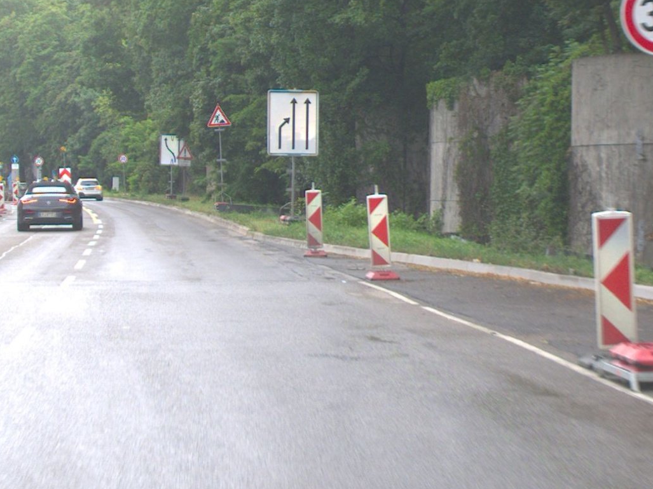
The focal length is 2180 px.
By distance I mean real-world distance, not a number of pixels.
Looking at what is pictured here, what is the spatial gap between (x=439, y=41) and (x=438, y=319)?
1818 inches

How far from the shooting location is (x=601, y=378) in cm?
1699

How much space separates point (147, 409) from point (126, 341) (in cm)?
582

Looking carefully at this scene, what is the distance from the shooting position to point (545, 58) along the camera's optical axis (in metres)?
51.8

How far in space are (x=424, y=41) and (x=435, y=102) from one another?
79.5 inches

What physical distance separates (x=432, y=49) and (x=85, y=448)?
61.1 metres

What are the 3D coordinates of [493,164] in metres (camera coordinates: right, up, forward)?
(3.92, 1.88, 51.39)

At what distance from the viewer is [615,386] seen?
1636cm

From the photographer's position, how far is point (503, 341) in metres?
20.5

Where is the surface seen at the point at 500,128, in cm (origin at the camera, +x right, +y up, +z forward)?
(410, 271, 5141)

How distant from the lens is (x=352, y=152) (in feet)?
202

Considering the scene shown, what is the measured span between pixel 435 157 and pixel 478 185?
1664 centimetres

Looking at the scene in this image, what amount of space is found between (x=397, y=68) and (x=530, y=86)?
20.2 metres

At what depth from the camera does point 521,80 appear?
50816 mm

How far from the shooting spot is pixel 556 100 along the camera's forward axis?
48059mm

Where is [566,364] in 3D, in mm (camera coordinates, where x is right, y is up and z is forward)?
(2008, -999, 18325)

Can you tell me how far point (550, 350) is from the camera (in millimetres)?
19589

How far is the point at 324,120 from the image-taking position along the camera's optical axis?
5430cm
